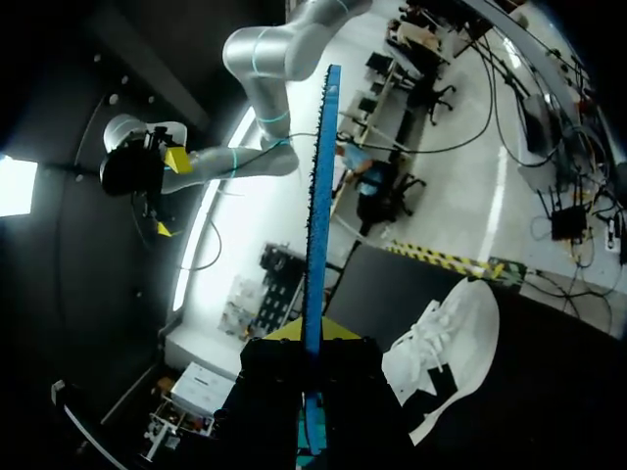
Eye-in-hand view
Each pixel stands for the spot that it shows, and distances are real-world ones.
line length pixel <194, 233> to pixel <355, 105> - 3.4 m
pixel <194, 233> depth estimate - 2.7 m
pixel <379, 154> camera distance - 3.2 m
